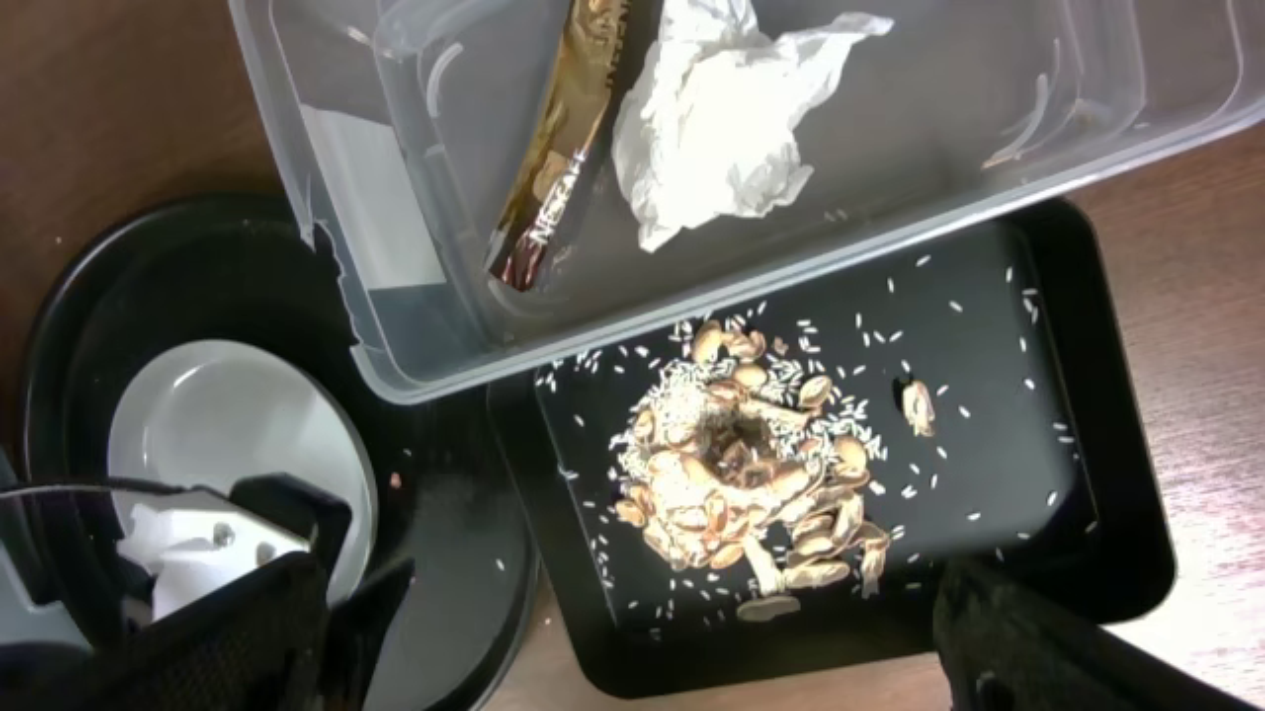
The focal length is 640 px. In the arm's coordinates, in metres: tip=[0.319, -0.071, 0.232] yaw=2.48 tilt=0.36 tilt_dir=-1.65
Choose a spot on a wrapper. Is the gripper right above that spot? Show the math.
Wrapper: at (564, 147)
Going straight down, the gripper lands at: (725, 363)
Error right in the image ≈ -0.076 m
Error up in the image ≈ 0.104 m
Image right, in the arm's axes = (cos(yaw), sin(yaw)) = (cos(2.48), sin(2.48)) = (-0.789, 0.614)
Image up, in the arm's axes = (-sin(yaw), cos(yaw)) = (-0.614, -0.789)
Move = error right × image right + error up × image up = -0.076 × (-0.789, 0.614) + 0.104 × (-0.614, -0.789) = (-0.004, -0.129) m
Goal = tip + move = (0.319, -0.071) + (-0.004, -0.129) = (0.315, -0.200) m
Length of the move = √((-0.004)² + (-0.129)²) = 0.129 m
Lined up (within 0.02 m)? 0.129 ≥ 0.02, so no
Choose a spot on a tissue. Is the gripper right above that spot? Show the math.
Tissue: at (722, 119)
Going straight down, the gripper lands at: (725, 363)
Error right in the image ≈ 0.000 m
Error up in the image ≈ 0.105 m
Image right, in the arm's axes = (cos(yaw), sin(yaw)) = (cos(2.48), sin(2.48)) = (-0.789, 0.614)
Image up, in the arm's axes = (-sin(yaw), cos(yaw)) = (-0.614, -0.789)
Move = error right × image right + error up × image up = 0.000 × (-0.789, 0.614) + 0.105 × (-0.614, -0.789) = (-0.064, -0.083) m
Goal = tip + move = (0.319, -0.071) + (-0.064, -0.083) = (0.255, -0.154) m
Length of the move = √((-0.064)² + (-0.083)²) = 0.105 m
Lined up (within 0.02 m)? 0.105 ≥ 0.02, so no
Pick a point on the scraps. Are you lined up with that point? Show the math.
Scraps: at (761, 474)
Going straight down, the gripper lands at: (725, 363)
Error right in the image ≈ 0.020 m
Error up in the image ≈ -0.055 m
Image right, in the arm's axes = (cos(yaw), sin(yaw)) = (cos(2.48), sin(2.48)) = (-0.789, 0.614)
Image up, in the arm's axes = (-sin(yaw), cos(yaw)) = (-0.614, -0.789)
Move = error right × image right + error up × image up = 0.020 × (-0.789, 0.614) + (-0.055) × (-0.614, -0.789) = (0.018, 0.056) m
Goal = tip + move = (0.319, -0.071) + (0.018, 0.056) = (0.337, -0.015) m
Length of the move = √(0.018² + 0.056²) = 0.059 m
Lined up (within 0.02 m)? 0.059 ≥ 0.02, so no
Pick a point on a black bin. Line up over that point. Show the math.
Black bin: at (1078, 492)
Going straight down, the gripper lands at: (725, 363)
Error right in the image ≈ 0.166 m
Error up in the image ≈ -0.056 m
Image right, in the arm's axes = (cos(yaw), sin(yaw)) = (cos(2.48), sin(2.48)) = (-0.789, 0.614)
Image up, in the arm's axes = (-sin(yaw), cos(yaw)) = (-0.614, -0.789)
Move = error right × image right + error up × image up = 0.166 × (-0.789, 0.614) + (-0.056) × (-0.614, -0.789) = (-0.097, 0.146) m
Goal = tip + move = (0.319, -0.071) + (-0.097, 0.146) = (0.222, 0.075) m
Length of the move = √((-0.097)² + 0.146²) = 0.175 m
Lined up before the move (within 0.02 m)? 0.175 ≥ 0.02, so no
